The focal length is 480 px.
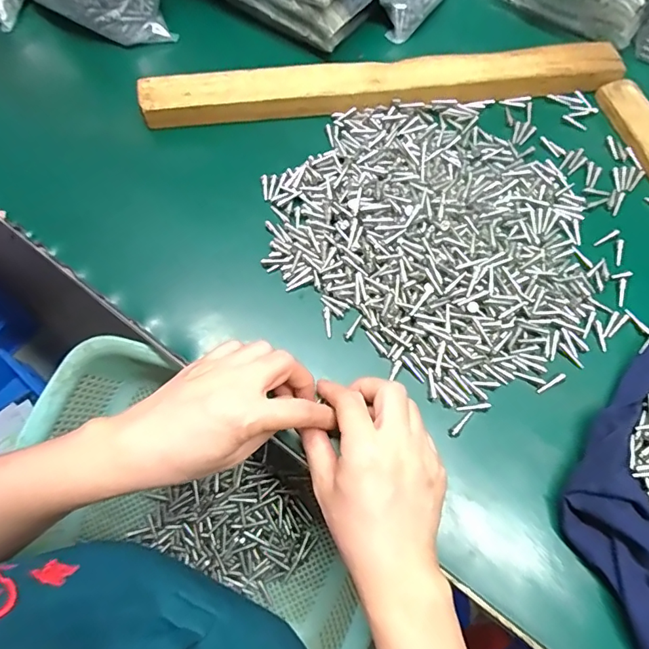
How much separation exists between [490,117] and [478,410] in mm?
284

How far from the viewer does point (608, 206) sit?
41.9cm

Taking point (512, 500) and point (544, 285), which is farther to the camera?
point (544, 285)

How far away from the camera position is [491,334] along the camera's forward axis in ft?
1.195

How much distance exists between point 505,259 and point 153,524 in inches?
14.81

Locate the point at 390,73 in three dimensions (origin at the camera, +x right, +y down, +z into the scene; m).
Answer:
(0.062, -0.235, 0.449)

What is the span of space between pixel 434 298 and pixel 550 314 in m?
0.092

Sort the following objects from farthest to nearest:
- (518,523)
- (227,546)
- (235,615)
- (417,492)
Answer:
1. (227,546)
2. (518,523)
3. (417,492)
4. (235,615)

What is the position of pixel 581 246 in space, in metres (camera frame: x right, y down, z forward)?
(0.216, -0.065, 0.403)

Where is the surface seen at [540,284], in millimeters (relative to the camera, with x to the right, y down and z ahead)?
(170, -31, 378)

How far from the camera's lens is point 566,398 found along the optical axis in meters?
0.357

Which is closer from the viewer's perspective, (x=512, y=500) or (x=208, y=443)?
(x=208, y=443)

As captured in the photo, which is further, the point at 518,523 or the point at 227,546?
the point at 227,546

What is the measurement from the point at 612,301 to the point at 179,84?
0.418 m

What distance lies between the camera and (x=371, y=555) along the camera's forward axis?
0.922 ft

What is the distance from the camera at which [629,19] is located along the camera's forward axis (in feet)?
1.495

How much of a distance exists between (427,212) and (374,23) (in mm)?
246

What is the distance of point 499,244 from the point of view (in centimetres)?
38.6

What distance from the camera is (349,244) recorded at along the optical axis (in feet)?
1.281

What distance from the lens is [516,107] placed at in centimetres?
46.2

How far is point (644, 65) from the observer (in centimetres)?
48.4

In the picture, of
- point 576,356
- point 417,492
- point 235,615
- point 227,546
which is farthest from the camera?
point 227,546

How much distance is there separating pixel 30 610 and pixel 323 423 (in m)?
0.177
